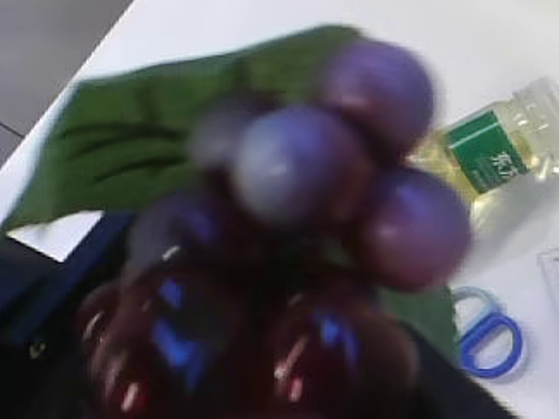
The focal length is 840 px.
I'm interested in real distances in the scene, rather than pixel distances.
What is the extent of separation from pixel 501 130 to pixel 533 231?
63 millimetres

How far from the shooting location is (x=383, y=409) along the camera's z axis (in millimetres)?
97

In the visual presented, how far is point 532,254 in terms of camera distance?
0.468 metres

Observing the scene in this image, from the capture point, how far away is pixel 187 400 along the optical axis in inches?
3.60

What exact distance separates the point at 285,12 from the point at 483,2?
0.156 metres

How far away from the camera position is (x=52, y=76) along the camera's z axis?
1264 mm

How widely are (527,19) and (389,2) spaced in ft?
0.327

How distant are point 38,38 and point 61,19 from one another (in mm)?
44

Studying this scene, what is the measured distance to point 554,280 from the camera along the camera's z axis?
17.94 inches

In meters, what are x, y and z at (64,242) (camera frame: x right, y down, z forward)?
(-0.173, 0.027, 0.669)

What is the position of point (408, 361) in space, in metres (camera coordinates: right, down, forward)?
(0.014, 0.017, 0.100)

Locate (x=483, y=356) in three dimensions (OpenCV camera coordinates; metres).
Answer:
(0.105, 0.076, 0.461)

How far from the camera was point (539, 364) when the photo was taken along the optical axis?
17.48 inches

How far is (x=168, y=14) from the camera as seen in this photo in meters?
0.718

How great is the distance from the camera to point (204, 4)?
697 millimetres

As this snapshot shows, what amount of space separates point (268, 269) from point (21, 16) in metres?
1.159

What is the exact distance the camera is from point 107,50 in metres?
0.748
